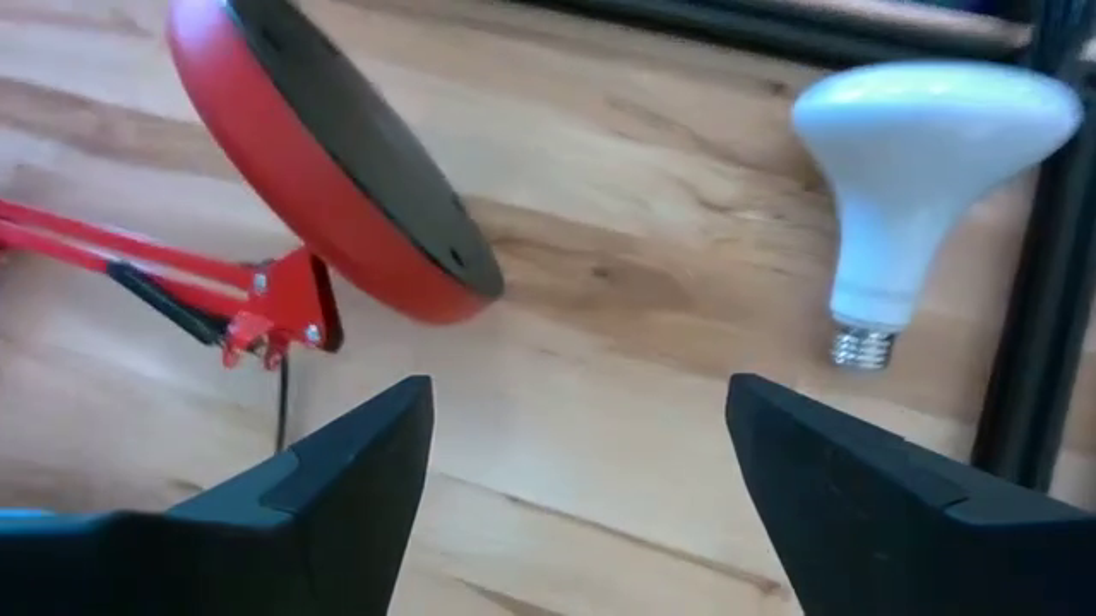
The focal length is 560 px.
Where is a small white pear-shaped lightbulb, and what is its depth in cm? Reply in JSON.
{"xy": [927, 163], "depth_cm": 19.6}
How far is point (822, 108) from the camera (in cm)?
20.6
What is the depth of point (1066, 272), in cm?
23.2
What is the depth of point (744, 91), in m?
0.269
